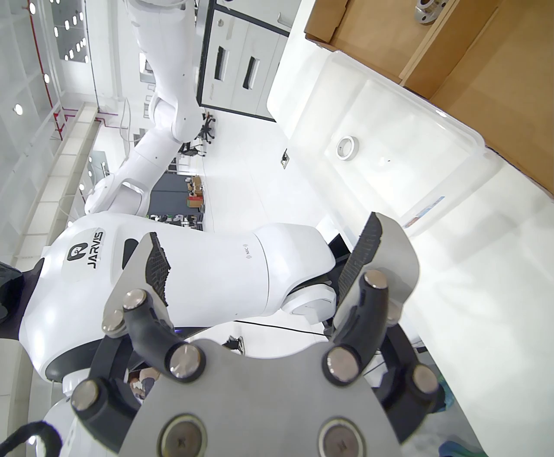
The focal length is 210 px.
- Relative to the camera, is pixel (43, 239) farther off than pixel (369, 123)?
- Yes
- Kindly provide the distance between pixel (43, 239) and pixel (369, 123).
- 5494 mm
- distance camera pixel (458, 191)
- 256 mm
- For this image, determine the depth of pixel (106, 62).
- 4208 mm
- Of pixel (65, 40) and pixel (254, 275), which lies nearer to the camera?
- Pixel (254, 275)
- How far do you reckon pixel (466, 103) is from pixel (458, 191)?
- 117 mm
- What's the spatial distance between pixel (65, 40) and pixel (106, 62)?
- 851 mm
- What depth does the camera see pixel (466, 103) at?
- 245 mm
